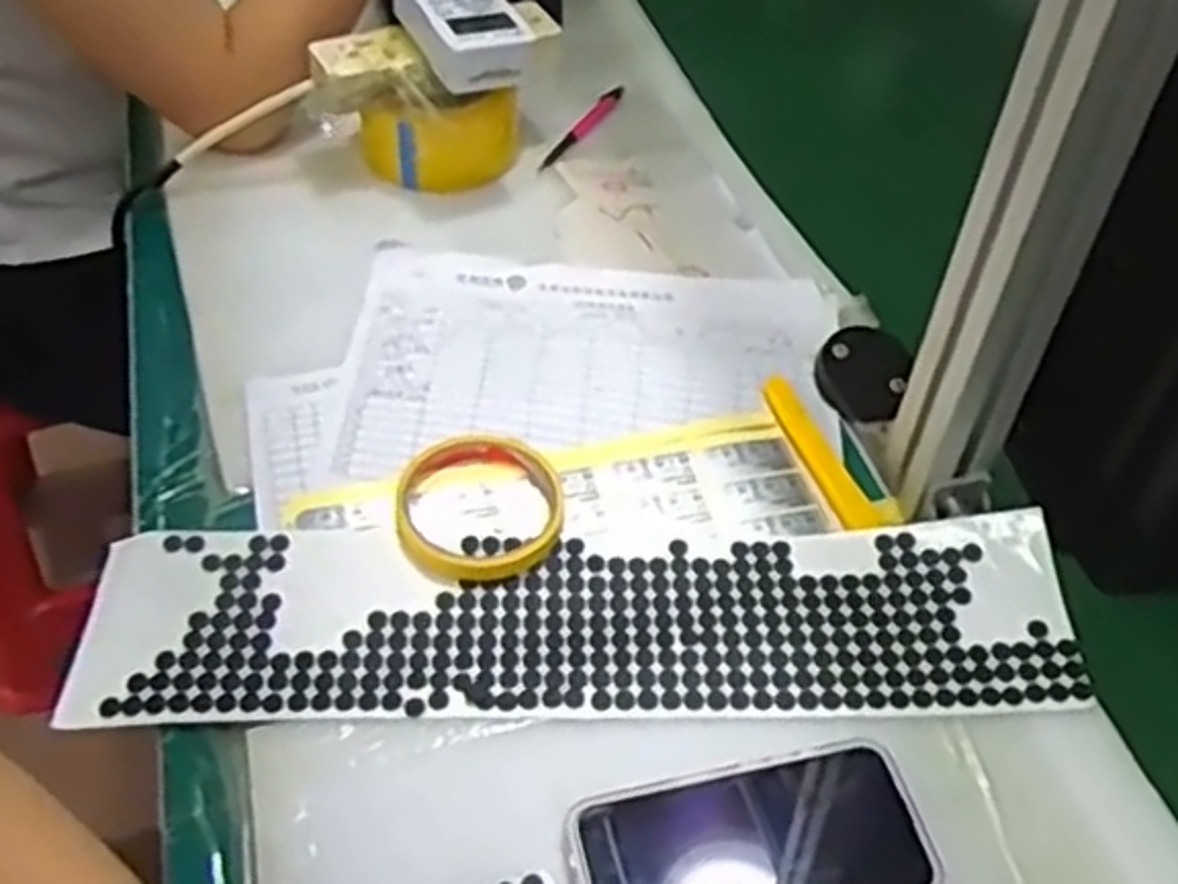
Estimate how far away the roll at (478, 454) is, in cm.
62.8
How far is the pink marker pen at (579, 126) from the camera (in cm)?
89.7
